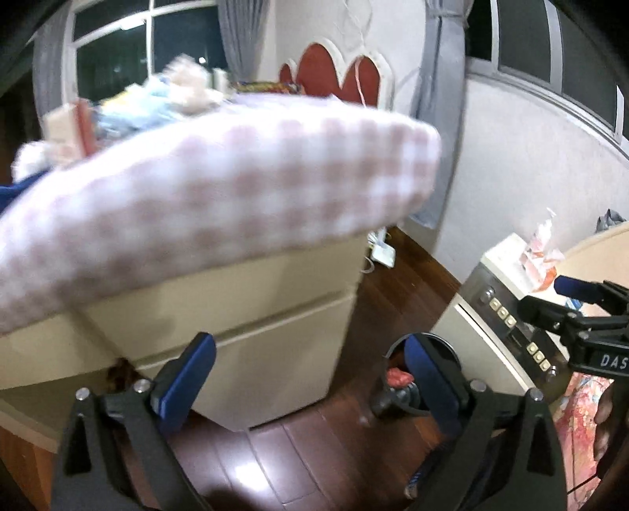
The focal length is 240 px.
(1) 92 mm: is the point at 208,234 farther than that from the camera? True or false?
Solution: True.
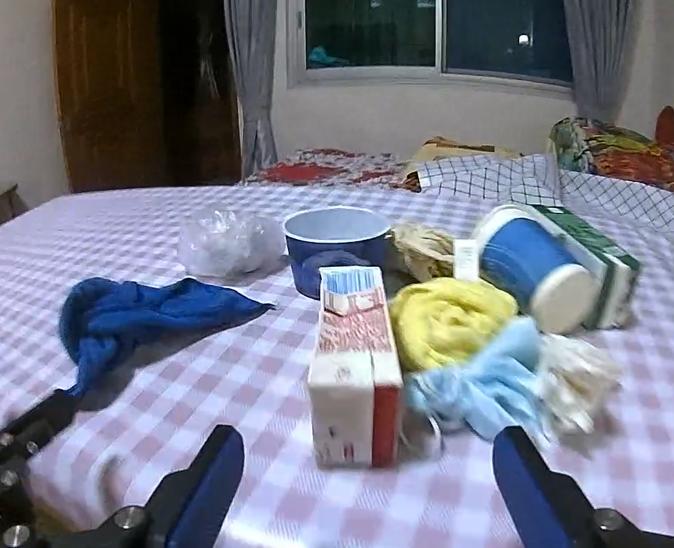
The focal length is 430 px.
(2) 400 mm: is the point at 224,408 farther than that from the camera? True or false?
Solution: False.
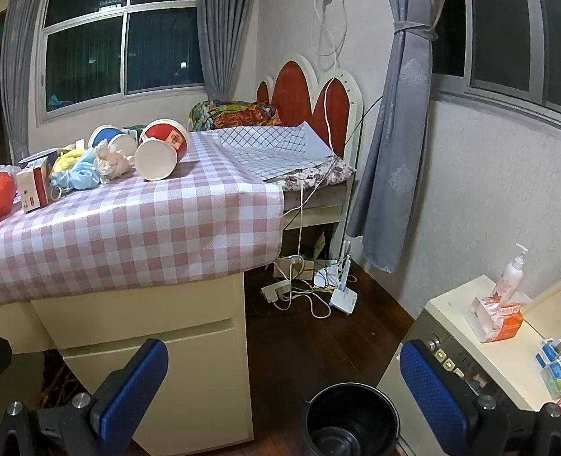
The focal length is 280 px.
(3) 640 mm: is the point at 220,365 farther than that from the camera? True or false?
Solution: False.
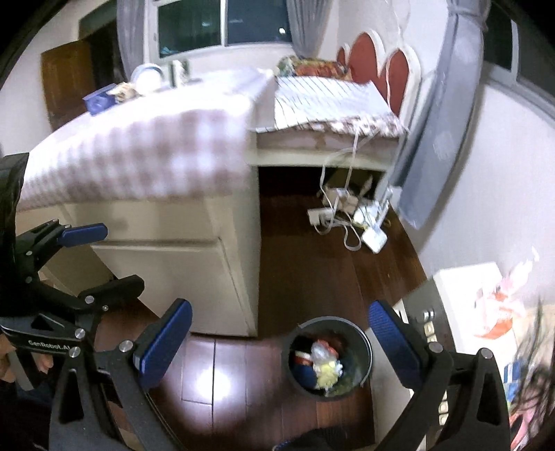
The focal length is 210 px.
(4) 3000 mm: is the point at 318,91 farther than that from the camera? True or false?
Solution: False.
